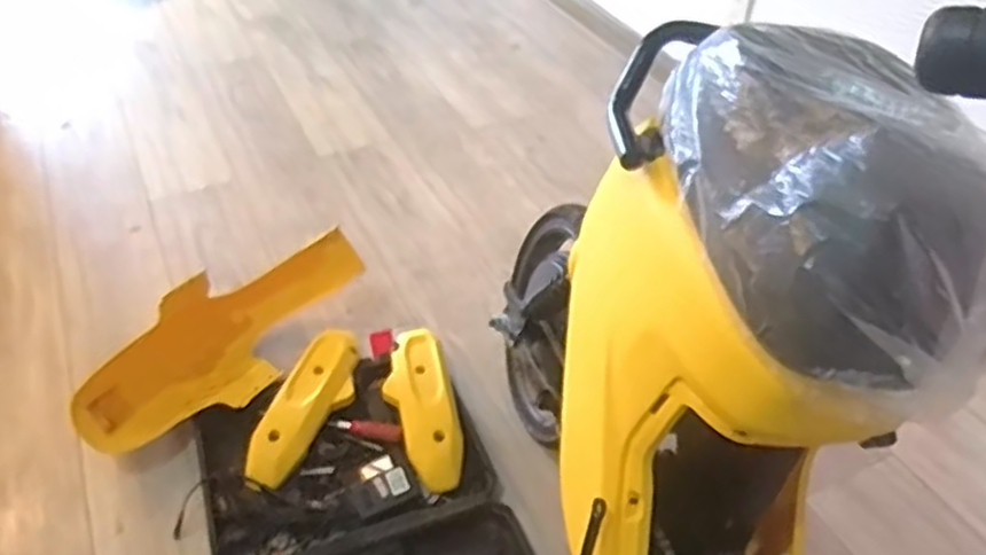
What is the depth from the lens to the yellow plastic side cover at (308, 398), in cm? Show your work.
Edges: (352, 333), (253, 482)
Actual span across the view: about 29.2 cm
Span in pixels = sqrt((352 - 253)^2 + (482 - 333)^2) = 179 px
Focal length: about 790 px
Distance = focal length * actual span / span in pixels = 790 * 29.2 / 179 = 128.9 cm
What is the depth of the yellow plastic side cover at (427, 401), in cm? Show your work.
Edges: (401, 332), (447, 492)
Actual span across the view: about 27.3 cm
Span in pixels = sqrt((447 - 401)^2 + (492 - 332)^2) = 166 px
Distance = focal length * actual span / span in pixels = 790 * 27.3 / 166 = 129.9 cm
